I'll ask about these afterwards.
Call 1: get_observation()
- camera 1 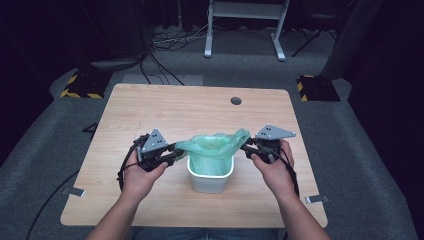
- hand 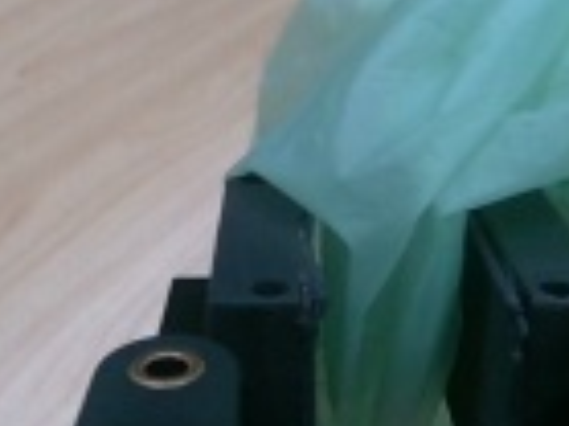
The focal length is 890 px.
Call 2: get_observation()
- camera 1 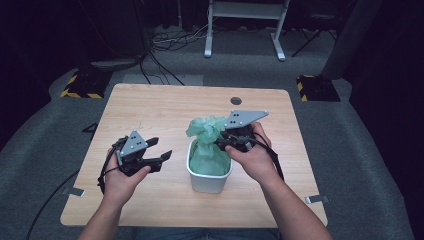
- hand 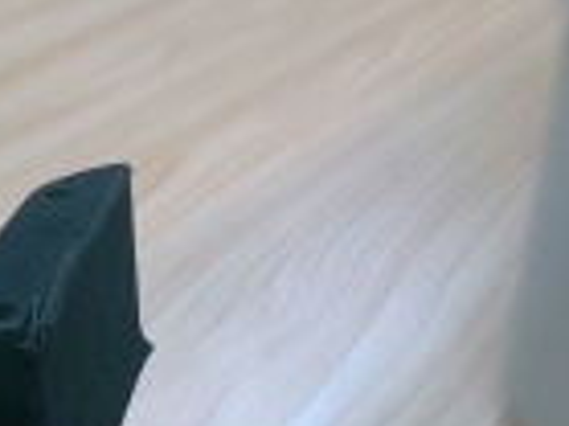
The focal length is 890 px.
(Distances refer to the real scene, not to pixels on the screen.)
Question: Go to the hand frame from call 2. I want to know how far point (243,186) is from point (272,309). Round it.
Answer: approx. 6 centimetres

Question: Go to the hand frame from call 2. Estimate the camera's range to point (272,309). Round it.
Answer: approx. 30 centimetres

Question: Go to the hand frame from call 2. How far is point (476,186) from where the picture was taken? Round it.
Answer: approx. 34 centimetres

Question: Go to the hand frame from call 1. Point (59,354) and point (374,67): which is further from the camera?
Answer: point (59,354)

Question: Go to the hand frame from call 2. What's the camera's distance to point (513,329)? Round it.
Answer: approx. 25 centimetres

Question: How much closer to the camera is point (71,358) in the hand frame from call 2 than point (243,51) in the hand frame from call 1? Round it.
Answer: 29 centimetres

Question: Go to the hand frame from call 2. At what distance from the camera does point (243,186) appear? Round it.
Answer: approx. 34 centimetres

